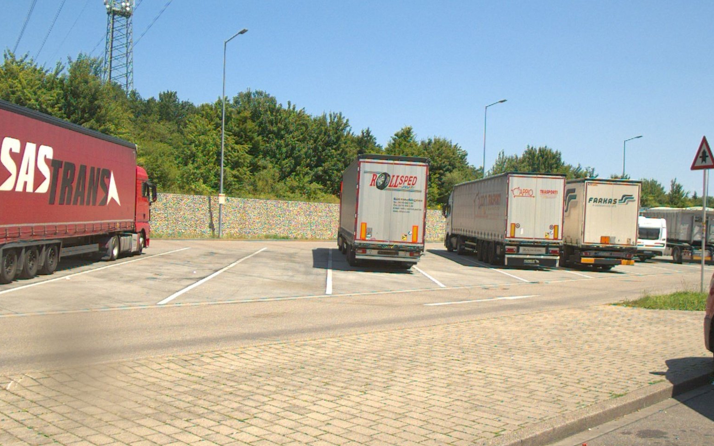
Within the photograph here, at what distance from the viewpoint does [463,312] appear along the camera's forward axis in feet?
47.2

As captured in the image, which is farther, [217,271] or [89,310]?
[217,271]

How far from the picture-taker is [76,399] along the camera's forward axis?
5.92 metres

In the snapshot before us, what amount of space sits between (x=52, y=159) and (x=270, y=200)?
3432 cm

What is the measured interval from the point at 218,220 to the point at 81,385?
42651mm

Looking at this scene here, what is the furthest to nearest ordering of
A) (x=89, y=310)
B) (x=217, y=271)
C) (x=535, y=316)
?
(x=217, y=271), (x=89, y=310), (x=535, y=316)

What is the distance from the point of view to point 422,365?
26.2 feet

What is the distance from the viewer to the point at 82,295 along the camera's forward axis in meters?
16.1

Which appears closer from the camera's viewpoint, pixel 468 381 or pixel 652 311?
pixel 468 381

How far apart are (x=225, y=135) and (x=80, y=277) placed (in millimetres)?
33529

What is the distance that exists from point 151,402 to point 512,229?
2759cm

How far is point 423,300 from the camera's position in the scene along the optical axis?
57.1 feet

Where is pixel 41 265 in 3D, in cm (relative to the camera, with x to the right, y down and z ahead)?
(-826, 106, 1935)

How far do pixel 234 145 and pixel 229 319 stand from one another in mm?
42299

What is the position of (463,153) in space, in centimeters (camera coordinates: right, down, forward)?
(1055, -650, 7405)

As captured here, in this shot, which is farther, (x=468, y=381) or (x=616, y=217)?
(x=616, y=217)

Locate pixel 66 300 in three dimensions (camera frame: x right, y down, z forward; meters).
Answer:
(-5.89, 1.50, 15.00)

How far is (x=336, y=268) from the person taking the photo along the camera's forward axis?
27824 millimetres

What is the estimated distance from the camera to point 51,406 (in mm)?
5722

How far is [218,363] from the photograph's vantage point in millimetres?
7693

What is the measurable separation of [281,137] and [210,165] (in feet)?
28.0

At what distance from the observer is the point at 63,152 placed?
20423mm

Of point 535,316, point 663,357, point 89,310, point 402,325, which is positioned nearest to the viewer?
point 663,357
